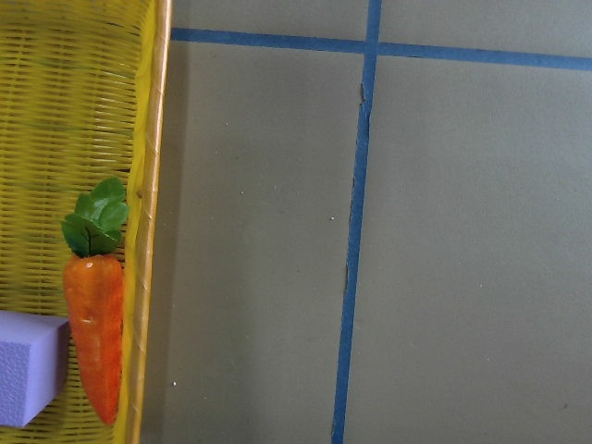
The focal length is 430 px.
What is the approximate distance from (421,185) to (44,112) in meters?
0.308

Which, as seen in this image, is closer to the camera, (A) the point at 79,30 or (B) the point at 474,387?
(A) the point at 79,30

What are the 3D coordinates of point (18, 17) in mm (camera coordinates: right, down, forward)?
(-218, -159, 332)

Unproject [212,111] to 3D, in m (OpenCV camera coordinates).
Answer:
(-0.069, -0.089, 0.347)

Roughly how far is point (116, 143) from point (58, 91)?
0.198ft

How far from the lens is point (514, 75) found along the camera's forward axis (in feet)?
1.135

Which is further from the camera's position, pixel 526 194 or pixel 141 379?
pixel 526 194

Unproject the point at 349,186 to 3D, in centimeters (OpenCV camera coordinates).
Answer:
(4.3, -2.8, 35.2)

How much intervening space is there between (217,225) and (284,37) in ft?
0.528

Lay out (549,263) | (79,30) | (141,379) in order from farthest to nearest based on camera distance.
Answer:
1. (549,263)
2. (79,30)
3. (141,379)

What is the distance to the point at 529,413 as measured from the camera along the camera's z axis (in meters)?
0.364

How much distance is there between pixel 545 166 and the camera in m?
0.351

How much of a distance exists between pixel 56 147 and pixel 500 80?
36.1 centimetres

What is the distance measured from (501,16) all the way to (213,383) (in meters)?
0.384

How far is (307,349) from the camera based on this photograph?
0.361 m

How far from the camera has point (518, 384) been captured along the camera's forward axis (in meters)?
0.363

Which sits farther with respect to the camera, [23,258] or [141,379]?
[23,258]

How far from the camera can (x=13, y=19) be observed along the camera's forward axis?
0.333 m

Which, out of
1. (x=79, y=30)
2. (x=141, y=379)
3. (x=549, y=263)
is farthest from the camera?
(x=549, y=263)

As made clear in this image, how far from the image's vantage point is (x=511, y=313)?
35.9cm

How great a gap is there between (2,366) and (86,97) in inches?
8.12

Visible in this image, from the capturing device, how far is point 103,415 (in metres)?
0.338

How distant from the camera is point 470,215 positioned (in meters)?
0.354
